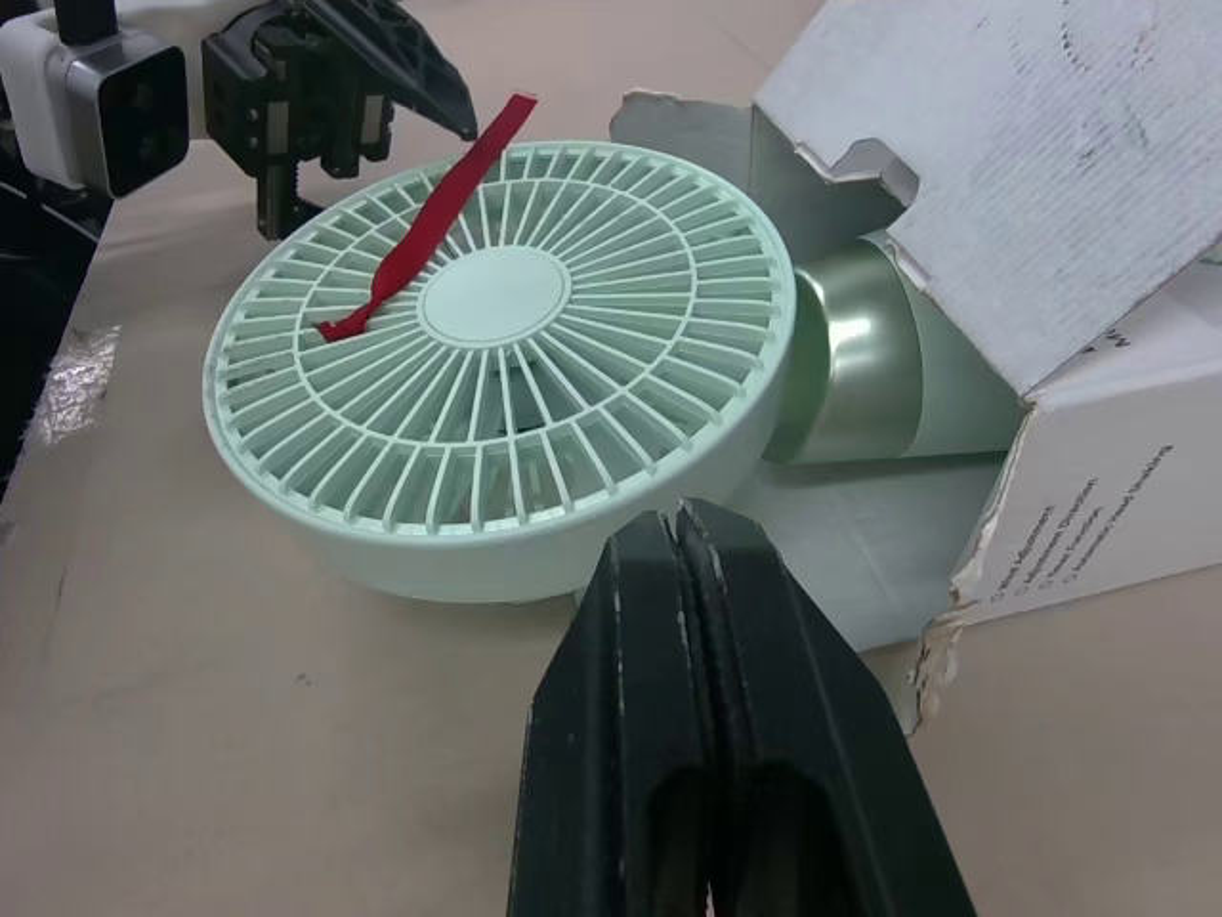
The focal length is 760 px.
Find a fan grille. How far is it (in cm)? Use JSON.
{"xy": [489, 409], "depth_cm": 15.2}
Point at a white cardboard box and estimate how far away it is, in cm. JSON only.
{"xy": [1041, 134], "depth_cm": 13.3}
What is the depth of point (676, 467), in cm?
13.5
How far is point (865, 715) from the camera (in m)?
0.062
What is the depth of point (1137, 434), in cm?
13.1
